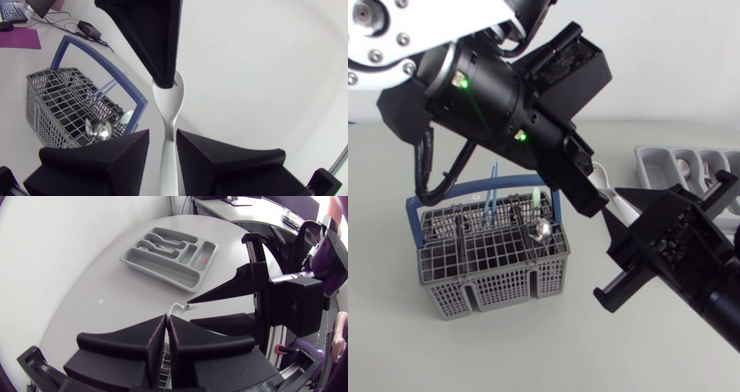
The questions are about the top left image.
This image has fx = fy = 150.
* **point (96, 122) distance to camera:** 22.5 centimeters
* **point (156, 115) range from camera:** 64.8 centimeters
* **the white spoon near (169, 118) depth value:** 11.8 centimeters
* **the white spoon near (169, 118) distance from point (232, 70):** 66.6 centimeters
